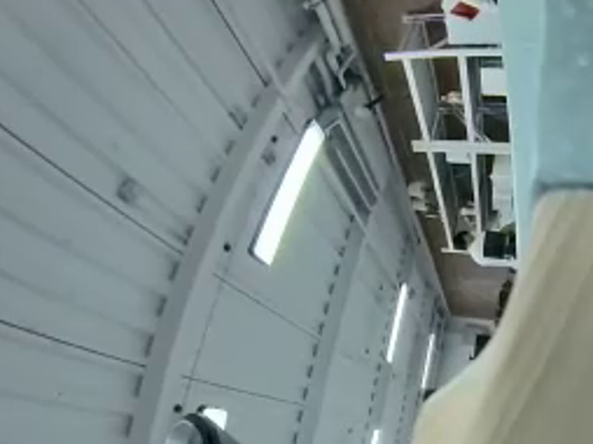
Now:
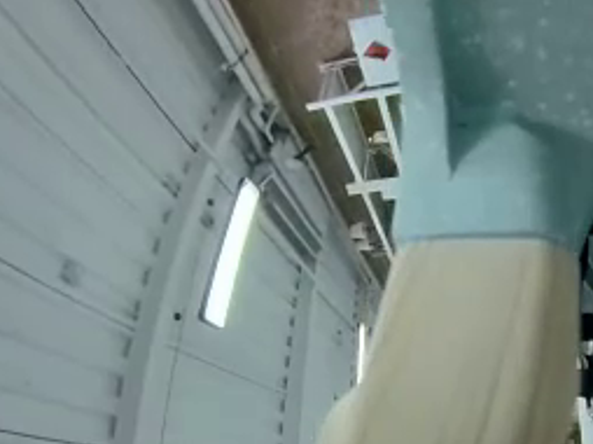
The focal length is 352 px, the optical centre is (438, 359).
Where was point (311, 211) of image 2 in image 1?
[373, 163]
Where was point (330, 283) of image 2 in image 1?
[379, 238]
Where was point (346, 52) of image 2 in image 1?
[433, 6]
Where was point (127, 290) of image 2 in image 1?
[181, 215]
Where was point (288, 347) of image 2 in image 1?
[329, 294]
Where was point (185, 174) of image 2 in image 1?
[253, 107]
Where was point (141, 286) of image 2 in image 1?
[195, 212]
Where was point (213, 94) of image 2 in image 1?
[291, 31]
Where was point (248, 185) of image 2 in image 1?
[314, 128]
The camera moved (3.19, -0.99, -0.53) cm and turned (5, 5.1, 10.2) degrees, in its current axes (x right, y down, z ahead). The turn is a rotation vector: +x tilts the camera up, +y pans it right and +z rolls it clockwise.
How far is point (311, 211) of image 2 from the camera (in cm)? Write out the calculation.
Match in image 1: (373, 163)
Lens distortion: too large to triangulate
Depth ~ 378.8 cm
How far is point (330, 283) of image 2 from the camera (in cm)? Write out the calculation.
Match in image 1: (379, 238)
Lens distortion: small
Without the rotation = (379, 238) rotated by (-5, -5.1, -10.2) degrees = (330, 284)
Parallax in y = 284 - 283 = 1 px, too small to triangulate
Depth ~ 444.7 cm
